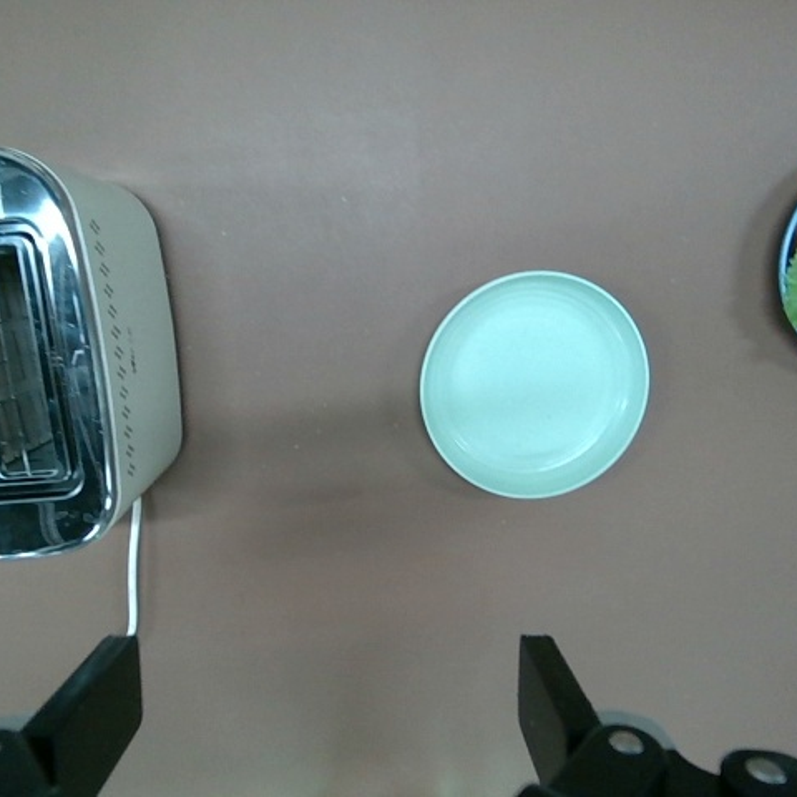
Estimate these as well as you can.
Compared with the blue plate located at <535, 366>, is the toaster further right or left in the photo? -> left
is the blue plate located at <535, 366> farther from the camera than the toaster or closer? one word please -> farther
